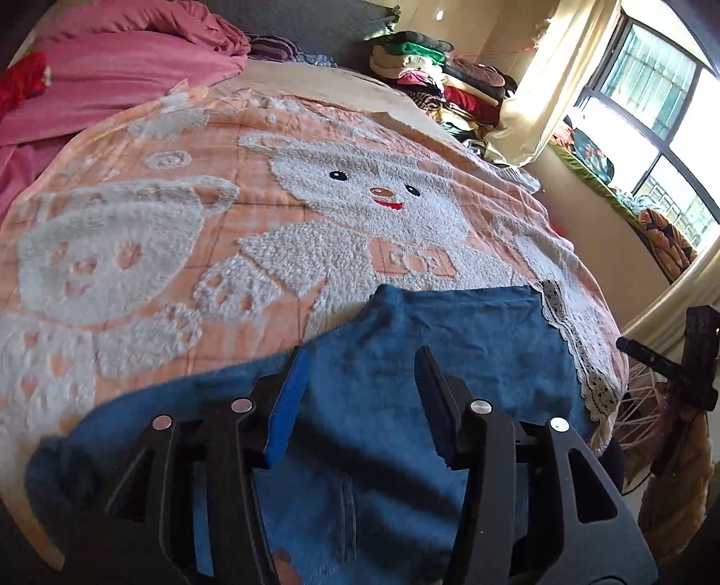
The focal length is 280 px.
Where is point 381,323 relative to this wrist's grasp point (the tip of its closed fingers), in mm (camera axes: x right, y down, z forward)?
(16, -10, 61)

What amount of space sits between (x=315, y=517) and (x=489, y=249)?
38.1 centimetres

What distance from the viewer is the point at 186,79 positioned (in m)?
0.404

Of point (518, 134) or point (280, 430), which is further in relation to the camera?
point (518, 134)

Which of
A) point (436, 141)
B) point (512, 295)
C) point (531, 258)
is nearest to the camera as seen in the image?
point (512, 295)

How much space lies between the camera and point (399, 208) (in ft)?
1.099

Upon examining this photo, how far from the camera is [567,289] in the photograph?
0.403m

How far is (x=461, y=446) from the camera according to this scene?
0.206ft

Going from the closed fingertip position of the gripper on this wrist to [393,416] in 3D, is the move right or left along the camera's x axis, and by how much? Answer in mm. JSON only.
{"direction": "right", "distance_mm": 22}

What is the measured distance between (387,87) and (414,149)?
3.431ft

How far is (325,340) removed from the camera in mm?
173

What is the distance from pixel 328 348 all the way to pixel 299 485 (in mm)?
86

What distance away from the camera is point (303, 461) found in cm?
12.6

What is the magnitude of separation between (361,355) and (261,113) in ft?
1.355

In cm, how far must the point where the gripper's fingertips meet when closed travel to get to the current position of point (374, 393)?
4.5

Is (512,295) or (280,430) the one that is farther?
(512,295)

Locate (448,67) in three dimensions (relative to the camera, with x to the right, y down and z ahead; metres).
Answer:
(0.585, -1.443, 1.327)

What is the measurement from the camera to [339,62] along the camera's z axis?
144.9 centimetres

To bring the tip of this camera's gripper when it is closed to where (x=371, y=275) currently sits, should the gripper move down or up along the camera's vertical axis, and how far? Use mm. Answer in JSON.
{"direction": "up", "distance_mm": 45}

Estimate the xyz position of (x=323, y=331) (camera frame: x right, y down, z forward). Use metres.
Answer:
(-0.026, 0.031, 0.196)

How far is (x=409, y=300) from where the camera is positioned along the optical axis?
0.710 ft

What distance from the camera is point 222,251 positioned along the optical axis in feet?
0.680

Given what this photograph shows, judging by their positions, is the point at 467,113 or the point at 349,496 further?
the point at 467,113

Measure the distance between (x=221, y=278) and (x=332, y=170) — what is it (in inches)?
9.04

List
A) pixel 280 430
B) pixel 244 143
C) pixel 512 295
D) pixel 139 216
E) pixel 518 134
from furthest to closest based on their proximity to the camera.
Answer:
pixel 518 134, pixel 244 143, pixel 512 295, pixel 139 216, pixel 280 430

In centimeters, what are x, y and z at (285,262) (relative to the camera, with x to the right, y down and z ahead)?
(-6.1, -2.0, 22.1)

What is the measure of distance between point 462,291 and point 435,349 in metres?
0.083
